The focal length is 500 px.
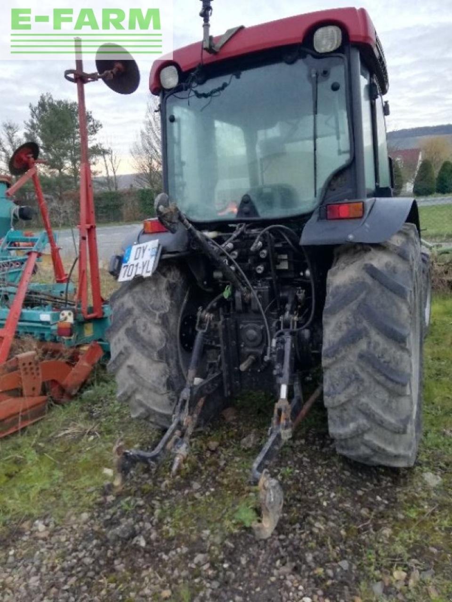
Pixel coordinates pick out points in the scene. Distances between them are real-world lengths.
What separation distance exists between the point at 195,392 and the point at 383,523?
1095mm

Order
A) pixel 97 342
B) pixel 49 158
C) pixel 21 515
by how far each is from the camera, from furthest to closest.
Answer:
pixel 49 158 → pixel 97 342 → pixel 21 515

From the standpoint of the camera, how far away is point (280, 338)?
259 cm

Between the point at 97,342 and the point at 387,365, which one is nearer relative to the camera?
the point at 387,365

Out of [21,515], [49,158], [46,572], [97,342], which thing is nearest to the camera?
[46,572]

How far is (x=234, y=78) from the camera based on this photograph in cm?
274

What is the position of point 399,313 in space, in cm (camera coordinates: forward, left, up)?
(221, -77, -6)

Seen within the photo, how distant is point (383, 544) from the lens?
2109mm

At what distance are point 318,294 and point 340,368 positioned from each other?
635 millimetres

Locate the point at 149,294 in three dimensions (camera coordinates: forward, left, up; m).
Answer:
(2.81, 0.44, 0.04)

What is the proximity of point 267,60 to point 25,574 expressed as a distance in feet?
8.92

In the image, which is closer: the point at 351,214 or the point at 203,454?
the point at 351,214

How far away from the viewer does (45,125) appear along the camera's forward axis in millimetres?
25656

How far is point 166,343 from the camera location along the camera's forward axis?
2.75 m

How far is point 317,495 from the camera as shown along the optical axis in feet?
7.96

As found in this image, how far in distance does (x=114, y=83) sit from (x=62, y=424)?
2679 millimetres

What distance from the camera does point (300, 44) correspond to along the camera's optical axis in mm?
2510

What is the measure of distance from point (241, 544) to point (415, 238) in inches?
67.8

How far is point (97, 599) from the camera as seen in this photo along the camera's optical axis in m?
1.93

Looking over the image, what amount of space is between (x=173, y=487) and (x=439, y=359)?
2.71m

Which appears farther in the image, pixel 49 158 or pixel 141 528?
pixel 49 158

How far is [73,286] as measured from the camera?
5746mm

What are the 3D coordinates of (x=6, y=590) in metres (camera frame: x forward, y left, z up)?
(2.04, 0.90, -1.19)
